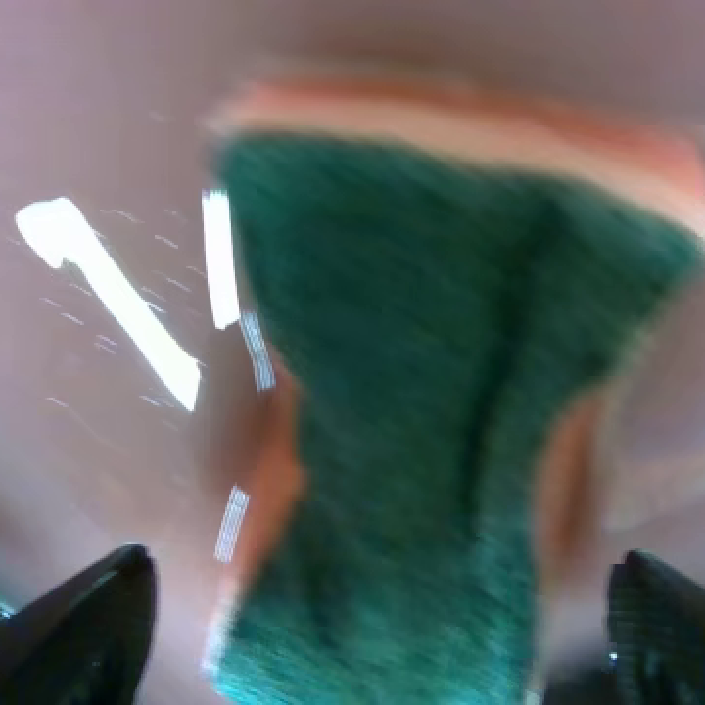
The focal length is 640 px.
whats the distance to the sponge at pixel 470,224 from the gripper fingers about 2.3 inches
